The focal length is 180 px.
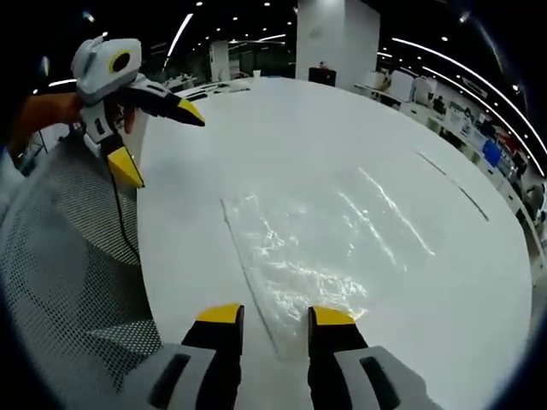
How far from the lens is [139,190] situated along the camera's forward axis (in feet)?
0.699

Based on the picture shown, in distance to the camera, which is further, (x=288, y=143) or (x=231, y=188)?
(x=288, y=143)

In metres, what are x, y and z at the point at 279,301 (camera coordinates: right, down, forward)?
(0.004, 0.065, 0.128)

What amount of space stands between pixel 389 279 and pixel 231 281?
0.143 m

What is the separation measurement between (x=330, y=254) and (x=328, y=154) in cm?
18.9

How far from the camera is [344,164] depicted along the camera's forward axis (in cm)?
25.8

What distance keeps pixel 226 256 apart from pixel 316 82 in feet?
8.421

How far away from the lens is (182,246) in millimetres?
157

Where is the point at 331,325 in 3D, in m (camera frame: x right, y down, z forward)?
(0.029, 0.055, 0.076)

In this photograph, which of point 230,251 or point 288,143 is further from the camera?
point 288,143

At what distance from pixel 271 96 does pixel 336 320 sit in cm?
75.1

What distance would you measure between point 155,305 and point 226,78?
5201 millimetres

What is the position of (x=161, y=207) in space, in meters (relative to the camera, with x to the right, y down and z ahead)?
(-0.140, -0.012, 0.191)

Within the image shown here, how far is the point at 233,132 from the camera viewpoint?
330 mm

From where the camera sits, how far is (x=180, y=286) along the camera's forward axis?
0.131 metres

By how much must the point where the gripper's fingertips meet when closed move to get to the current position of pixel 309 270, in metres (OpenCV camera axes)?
(0.019, -0.010, 0.019)

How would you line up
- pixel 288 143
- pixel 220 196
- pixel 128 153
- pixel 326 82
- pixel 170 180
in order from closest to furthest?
pixel 128 153 → pixel 220 196 → pixel 170 180 → pixel 288 143 → pixel 326 82

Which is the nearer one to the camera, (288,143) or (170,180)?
(170,180)

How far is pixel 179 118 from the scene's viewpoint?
18.4 cm

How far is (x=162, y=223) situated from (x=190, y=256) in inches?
2.41

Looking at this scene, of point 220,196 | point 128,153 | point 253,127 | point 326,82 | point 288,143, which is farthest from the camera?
point 326,82

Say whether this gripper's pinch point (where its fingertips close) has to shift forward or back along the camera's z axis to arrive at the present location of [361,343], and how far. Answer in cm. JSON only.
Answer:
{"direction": "back", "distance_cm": 7.1}

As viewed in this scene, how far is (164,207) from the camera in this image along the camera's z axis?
192 millimetres

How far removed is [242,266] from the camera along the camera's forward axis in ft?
0.483

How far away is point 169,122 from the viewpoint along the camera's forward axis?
0.425 meters

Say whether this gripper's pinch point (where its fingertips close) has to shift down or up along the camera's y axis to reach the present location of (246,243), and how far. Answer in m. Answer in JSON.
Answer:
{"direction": "up", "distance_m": 0.031}

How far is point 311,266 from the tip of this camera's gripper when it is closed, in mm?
32
